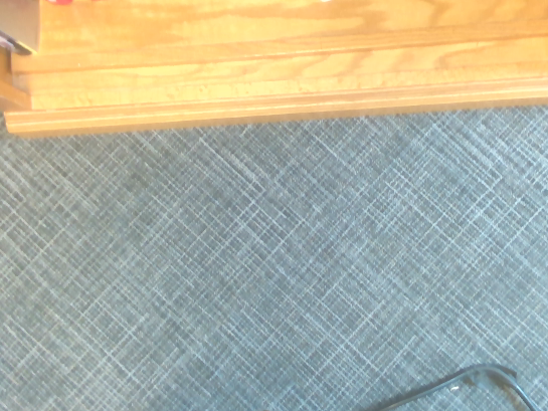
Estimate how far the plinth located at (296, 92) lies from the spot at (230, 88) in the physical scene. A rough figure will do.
~4 cm.
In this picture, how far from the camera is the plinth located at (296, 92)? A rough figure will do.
~34 cm.
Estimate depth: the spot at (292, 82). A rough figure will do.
~34 cm.
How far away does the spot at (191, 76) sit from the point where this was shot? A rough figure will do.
~34 cm.
